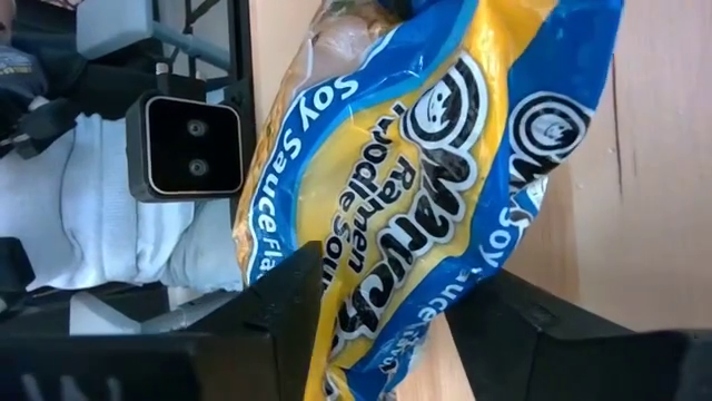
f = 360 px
1. wrist cam: the packet above or below the jaws' center line, how far
(A) up by 0.04 metres (B) down by 0.04 metres
(A)
2. In this picture, how far from the camera is the packet?
(A) 0.05 metres (B) 0.07 metres
(B)
